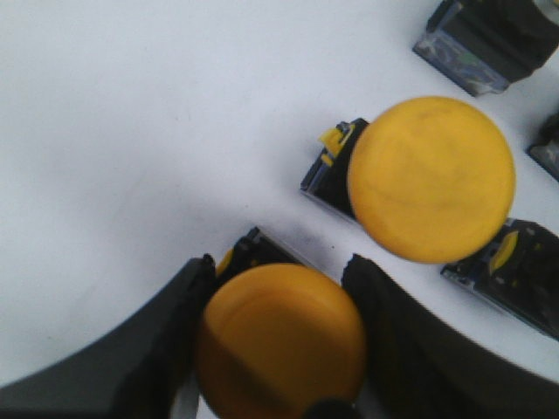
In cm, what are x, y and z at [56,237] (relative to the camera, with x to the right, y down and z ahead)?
(-8.3, 1.8, 16.1)

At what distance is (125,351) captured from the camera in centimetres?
7.4

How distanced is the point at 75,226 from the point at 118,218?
0.016m

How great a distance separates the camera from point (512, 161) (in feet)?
0.322

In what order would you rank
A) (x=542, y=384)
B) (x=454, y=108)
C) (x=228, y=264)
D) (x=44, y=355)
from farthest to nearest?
(x=44, y=355), (x=228, y=264), (x=454, y=108), (x=542, y=384)

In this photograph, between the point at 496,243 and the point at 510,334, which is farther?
the point at 510,334

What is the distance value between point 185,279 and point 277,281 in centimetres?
2.5

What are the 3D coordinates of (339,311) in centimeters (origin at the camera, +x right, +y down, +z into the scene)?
(1.3, 2.7, 9.6)

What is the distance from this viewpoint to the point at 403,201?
3.72 inches

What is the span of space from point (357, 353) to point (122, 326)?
50mm

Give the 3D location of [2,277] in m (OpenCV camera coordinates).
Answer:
(-0.102, 0.032, 0.159)

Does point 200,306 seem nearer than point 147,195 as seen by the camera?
Yes

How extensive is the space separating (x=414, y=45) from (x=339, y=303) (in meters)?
0.117

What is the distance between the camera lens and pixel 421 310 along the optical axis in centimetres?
9.4

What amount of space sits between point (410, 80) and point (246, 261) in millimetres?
99

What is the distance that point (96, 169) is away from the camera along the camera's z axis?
16.2 cm

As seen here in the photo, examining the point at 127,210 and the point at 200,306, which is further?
the point at 127,210

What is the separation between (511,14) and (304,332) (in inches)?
4.19

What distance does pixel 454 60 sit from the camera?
0.159 m

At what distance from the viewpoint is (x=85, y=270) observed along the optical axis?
162 millimetres

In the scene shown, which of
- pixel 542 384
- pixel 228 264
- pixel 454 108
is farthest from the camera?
pixel 228 264

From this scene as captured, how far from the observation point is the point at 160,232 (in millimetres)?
164

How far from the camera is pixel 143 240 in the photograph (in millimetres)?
164
